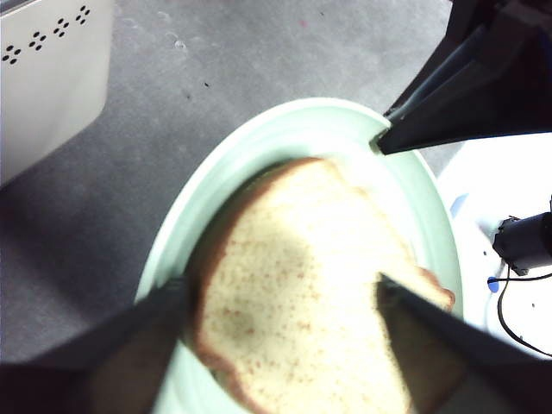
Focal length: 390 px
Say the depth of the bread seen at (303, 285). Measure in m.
0.140 m.

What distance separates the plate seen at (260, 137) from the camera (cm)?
14.2 cm.

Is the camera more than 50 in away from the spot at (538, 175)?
No.

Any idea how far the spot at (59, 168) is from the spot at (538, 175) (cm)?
62.0 cm.

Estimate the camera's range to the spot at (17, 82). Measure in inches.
7.7 in.

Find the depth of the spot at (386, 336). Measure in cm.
12.4 cm.

